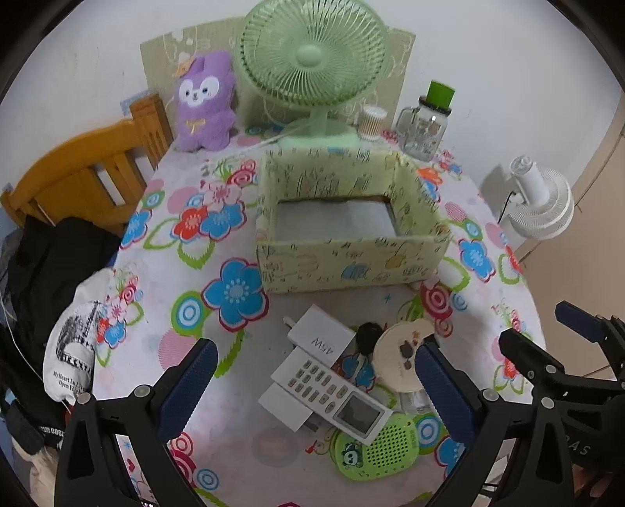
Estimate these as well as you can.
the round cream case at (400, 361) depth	217 mm.
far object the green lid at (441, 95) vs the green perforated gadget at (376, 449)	The green lid.
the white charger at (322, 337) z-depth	236 mm.
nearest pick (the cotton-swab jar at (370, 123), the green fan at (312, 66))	The green fan.
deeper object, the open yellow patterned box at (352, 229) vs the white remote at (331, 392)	The open yellow patterned box.
